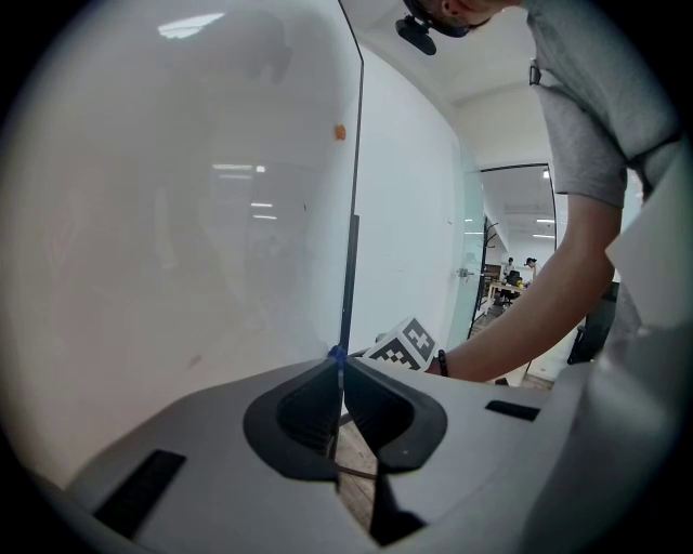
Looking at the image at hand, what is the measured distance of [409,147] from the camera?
0.821 m

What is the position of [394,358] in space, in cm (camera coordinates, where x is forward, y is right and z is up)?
(20.2, 6.9, -11.1)

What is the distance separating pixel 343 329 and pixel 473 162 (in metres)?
2.437

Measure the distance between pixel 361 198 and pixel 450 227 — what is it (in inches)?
38.36

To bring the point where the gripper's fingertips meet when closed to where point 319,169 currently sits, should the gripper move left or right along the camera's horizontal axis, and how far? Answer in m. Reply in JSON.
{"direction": "left", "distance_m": 0.042}

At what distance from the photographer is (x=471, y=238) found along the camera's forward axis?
1.425 m

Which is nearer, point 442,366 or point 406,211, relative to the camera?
point 442,366

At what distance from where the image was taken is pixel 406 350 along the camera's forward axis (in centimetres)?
19.7

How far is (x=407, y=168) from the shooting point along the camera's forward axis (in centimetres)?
83.0

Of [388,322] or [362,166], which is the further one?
[388,322]

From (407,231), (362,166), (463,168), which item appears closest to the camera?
(362,166)

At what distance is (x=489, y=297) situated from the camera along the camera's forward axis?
324.4 centimetres

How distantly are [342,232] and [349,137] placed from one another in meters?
0.214

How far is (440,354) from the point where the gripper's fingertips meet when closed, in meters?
0.182

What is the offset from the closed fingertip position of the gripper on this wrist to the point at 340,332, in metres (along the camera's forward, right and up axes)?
(0.288, -0.015, -0.088)

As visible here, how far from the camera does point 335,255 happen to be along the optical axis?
30.8 cm

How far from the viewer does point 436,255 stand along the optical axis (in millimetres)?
1110

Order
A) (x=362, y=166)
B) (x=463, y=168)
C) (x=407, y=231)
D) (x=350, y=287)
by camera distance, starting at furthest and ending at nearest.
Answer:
1. (x=463, y=168)
2. (x=407, y=231)
3. (x=362, y=166)
4. (x=350, y=287)

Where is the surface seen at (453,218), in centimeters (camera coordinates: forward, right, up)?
(120.5, 94.3, 50.7)

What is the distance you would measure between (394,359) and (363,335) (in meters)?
0.646

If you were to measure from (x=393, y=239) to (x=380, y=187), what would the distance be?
0.903ft

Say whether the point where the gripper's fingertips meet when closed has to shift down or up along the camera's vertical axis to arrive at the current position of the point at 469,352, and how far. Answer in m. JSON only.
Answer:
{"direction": "down", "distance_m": 0.054}

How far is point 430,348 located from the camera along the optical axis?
8.33 inches

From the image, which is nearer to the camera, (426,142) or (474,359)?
(474,359)

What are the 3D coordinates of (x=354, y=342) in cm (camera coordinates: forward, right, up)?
(79.4, 5.7, -33.5)

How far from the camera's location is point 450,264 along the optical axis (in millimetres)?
1273

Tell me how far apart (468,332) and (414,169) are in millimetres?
2093
